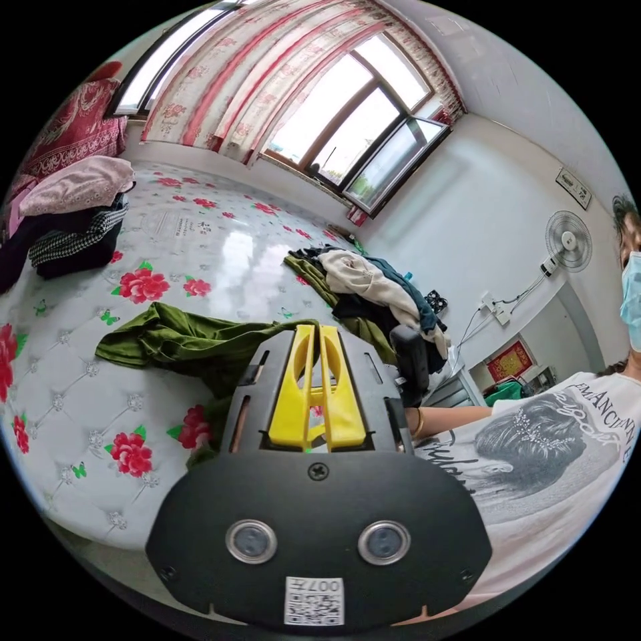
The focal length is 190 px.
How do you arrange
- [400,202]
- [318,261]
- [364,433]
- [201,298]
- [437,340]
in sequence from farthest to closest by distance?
[400,202]
[318,261]
[437,340]
[201,298]
[364,433]

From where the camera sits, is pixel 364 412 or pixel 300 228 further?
pixel 300 228

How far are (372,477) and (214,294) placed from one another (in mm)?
646

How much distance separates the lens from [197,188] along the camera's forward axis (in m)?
0.996

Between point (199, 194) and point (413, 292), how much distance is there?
1.522 meters

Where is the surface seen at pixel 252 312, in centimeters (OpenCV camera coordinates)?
(-23.5, -4.4, 60.3)

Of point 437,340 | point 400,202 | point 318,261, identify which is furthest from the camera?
point 400,202

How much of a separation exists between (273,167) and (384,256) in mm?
1660

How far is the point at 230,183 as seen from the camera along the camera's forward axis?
4.441 feet

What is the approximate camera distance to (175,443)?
253 millimetres

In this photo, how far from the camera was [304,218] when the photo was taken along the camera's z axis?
1938mm

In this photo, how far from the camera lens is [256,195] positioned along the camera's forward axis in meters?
1.531

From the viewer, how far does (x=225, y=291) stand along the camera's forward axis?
1.943ft

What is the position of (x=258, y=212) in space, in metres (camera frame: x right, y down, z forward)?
(-0.501, -0.893, 1.280)

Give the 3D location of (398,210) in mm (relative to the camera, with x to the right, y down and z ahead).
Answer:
(977, -1479, 2037)

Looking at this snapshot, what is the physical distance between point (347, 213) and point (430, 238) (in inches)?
43.20

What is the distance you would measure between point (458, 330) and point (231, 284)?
2095mm

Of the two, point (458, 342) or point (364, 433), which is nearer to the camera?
point (364, 433)

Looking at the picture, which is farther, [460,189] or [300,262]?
[460,189]

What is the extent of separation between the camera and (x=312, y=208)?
2.015 metres

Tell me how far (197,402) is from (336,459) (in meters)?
0.412

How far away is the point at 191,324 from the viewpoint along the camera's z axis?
417 mm

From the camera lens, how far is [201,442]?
0.286 meters
